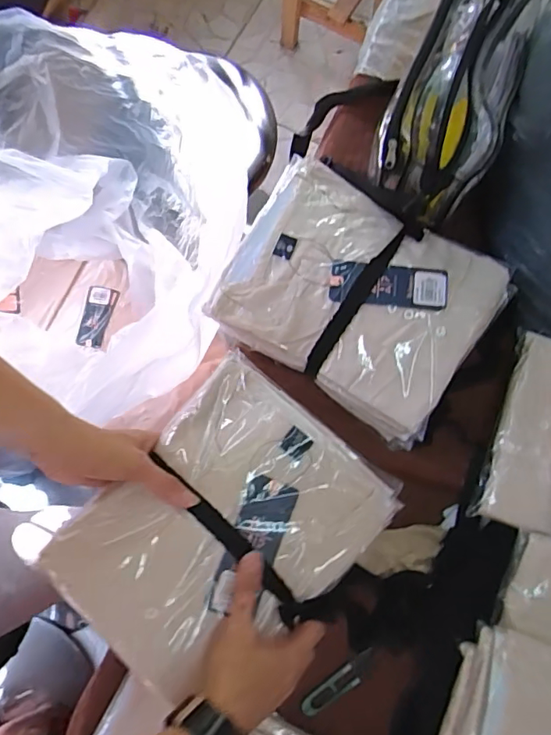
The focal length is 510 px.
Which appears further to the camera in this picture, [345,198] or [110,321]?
[110,321]

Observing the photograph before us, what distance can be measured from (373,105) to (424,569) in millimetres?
572

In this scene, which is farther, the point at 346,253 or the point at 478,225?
the point at 478,225

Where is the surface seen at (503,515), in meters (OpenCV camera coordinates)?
(0.237, 0.154, 0.527)

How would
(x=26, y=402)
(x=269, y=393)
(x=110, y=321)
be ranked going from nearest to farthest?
(x=26, y=402) → (x=269, y=393) → (x=110, y=321)

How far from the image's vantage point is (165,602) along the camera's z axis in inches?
16.62

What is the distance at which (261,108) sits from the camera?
0.90 metres

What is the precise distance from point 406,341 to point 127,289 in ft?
1.91

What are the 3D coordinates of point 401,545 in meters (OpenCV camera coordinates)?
(0.141, 0.199, 0.566)

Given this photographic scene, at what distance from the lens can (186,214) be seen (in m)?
0.83

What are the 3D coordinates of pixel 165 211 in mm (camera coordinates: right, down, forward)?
(-183, -261, 844)

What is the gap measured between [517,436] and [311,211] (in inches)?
13.03

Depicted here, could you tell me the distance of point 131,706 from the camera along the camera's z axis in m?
0.55

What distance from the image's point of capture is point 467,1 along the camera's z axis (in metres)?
0.54

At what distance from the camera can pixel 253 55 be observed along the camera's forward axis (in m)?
1.51

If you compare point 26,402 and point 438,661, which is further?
point 438,661

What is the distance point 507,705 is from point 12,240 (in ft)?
2.33

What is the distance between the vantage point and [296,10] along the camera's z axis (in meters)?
1.30

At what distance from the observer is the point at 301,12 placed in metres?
1.35

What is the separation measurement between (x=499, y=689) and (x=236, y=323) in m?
0.43

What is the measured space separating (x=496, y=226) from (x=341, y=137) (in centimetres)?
23.8

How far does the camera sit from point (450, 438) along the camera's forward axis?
1.926ft

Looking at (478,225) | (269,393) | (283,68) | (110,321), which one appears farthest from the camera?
(283,68)
